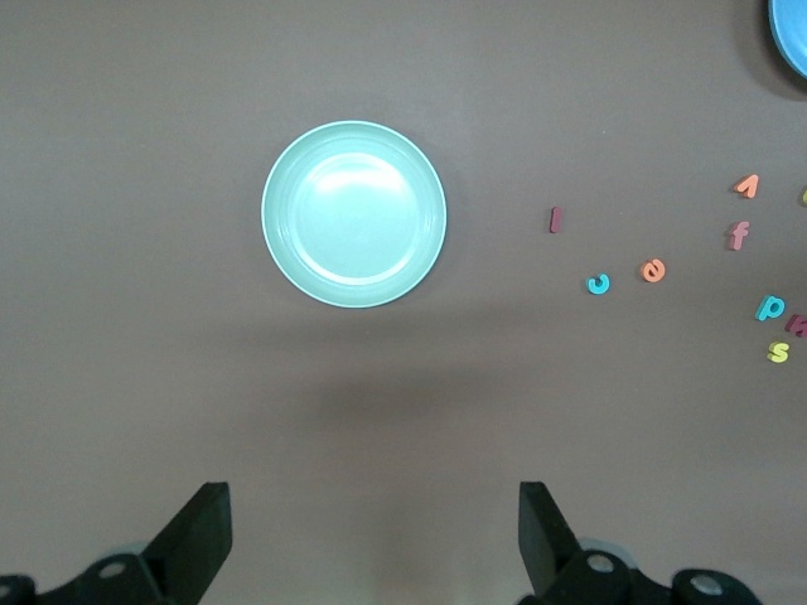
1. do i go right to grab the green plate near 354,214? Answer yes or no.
No
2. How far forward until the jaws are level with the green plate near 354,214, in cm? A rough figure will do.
About 39 cm along the axis.
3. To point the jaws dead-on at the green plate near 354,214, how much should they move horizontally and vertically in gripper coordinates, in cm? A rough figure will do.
Move the gripper 5 cm left and 13 cm up.
